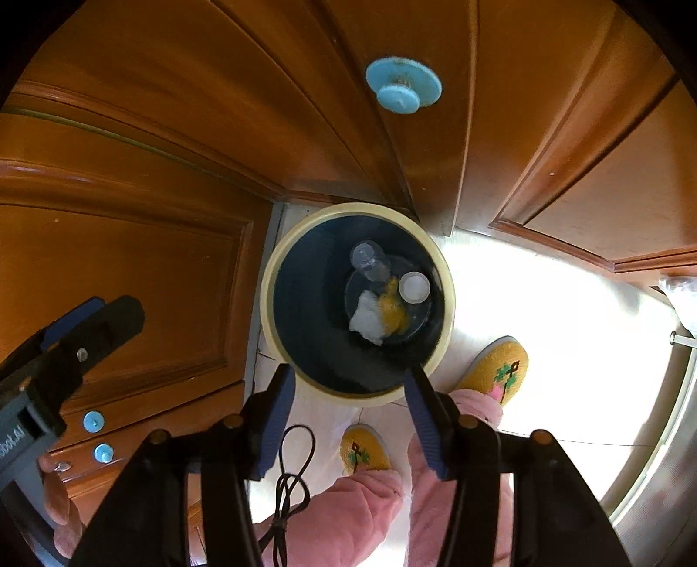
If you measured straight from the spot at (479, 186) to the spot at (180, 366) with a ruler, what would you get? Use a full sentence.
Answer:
The estimated distance from the spot at (180, 366) to the spot at (479, 186) is 510 millimeters.
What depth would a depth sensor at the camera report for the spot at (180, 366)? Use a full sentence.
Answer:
Looking through the camera, the spot at (180, 366) is about 391 millimeters away.
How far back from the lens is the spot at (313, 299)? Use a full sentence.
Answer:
The distance between the camera and the spot at (313, 299) comes out to 444 millimeters.
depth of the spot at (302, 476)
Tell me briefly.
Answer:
The depth of the spot at (302, 476) is 609 millimeters.
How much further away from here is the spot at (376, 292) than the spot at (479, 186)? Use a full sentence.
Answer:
The front-to-back separation from the spot at (479, 186) back to the spot at (376, 292) is 292 millimeters.
